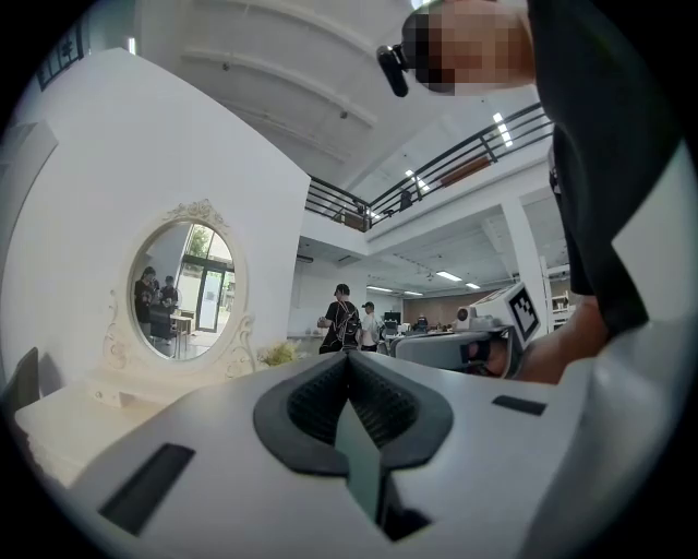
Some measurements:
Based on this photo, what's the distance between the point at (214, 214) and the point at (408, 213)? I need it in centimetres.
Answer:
256.4 cm
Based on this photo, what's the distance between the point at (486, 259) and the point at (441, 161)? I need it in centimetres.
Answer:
237.5 cm
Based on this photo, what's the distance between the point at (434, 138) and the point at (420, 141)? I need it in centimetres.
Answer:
33.5 cm
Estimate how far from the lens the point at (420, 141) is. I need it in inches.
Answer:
116.9 in
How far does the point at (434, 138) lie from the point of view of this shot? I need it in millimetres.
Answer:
2777 mm
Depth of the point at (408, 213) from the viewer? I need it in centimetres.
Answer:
245.6 cm
